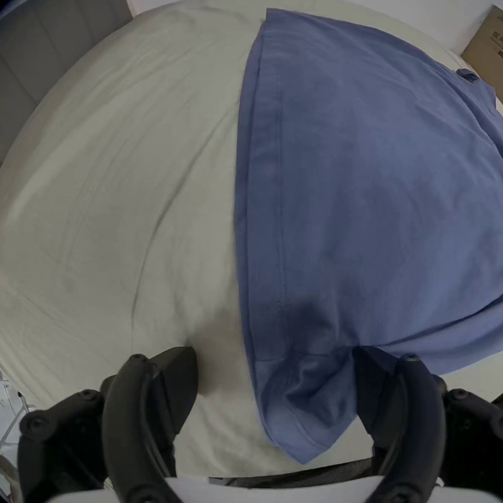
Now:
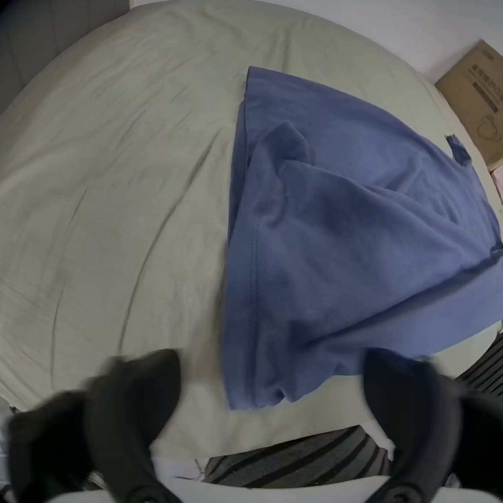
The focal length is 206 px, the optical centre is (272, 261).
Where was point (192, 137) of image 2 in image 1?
[194, 121]
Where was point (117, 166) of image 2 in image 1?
[116, 165]
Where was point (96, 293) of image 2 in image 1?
[96, 304]
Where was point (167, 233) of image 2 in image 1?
[166, 233]
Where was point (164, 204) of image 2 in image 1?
[163, 199]
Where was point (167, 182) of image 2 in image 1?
[166, 174]
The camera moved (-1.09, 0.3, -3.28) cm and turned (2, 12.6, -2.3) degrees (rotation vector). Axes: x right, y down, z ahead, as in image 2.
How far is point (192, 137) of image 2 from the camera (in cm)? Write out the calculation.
Match in image 1: (194, 121)
Lens distortion: too large to triangulate
Depth by eye ≈ 13.8 cm
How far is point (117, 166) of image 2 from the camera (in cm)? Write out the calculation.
Match in image 1: (116, 165)
Lens distortion: too large to triangulate
Depth by eye ≈ 11.7 cm
